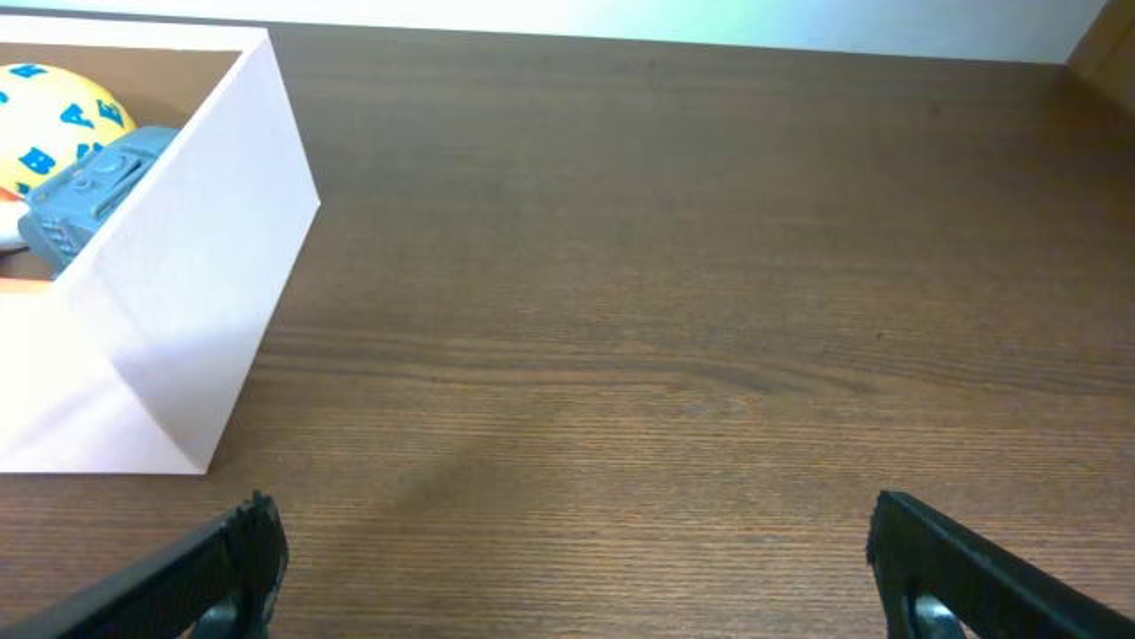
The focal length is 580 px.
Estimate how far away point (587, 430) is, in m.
0.26
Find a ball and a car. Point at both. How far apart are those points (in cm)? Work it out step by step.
Ball: pixel (43, 116), depth: about 25.3 cm
Car: pixel (89, 187), depth: about 23.8 cm
Difference in the image plane: about 4.8 cm
Depth difference = 25.3 - 23.8 = 1.5 cm
Distance = sqrt(difference in the image plane^2 + depth difference^2) = sqrt(4.8^2 + 1.5^2) = 5.0 cm
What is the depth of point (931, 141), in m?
0.47
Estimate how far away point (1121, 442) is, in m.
0.27
